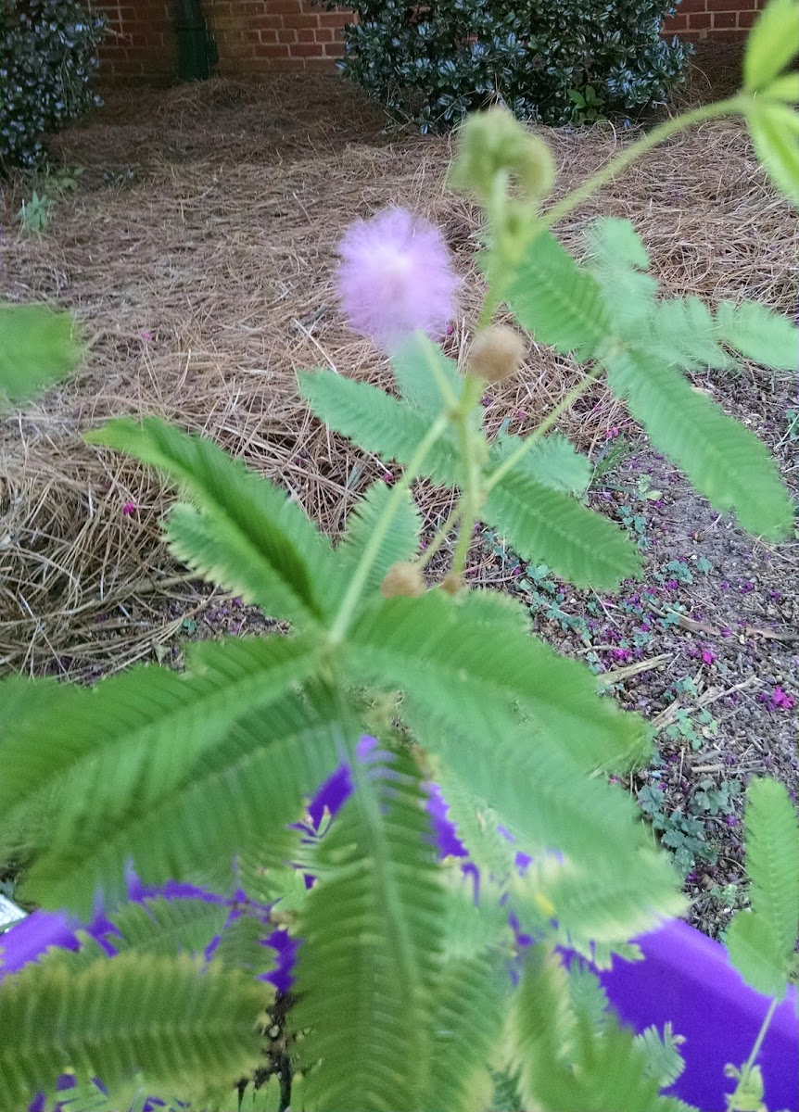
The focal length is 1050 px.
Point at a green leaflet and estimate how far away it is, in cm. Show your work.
Position in the image: (205, 811)
Endpoints: (40, 900), (356, 728)
Apparent span = √((356 - 40)² + (900 - 728)²) = 360 px
Physical span ≈ 4.7 cm
Distance from the camera = focal length × physical span / apparent span = 1050 × 4.7 / 360 = 13.7 cm
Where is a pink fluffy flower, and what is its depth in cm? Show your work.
Position in the image: (396, 277)
Endpoints: (379, 212), (409, 333)
Apparent span = √((409 - 379)² + (333 - 212)²) = 125 px
Physical span ≈ 2.2 cm
Distance from the camera = focal length × physical span / apparent span = 1050 × 2.2 / 125 = 18.5 cm
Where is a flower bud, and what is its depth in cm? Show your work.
Position in the image: (500, 155)
Endpoints: (459, 145), (554, 170)
Apparent span = √((554 - 459)² + (170 - 145)²) = 98 px
Physical span ≈ 1.5 cm
Distance from the camera = focal length × physical span / apparent span = 1050 × 1.5 / 98 = 16.1 cm
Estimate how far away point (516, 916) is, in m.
0.222
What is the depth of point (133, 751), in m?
0.132
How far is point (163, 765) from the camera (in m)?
0.131
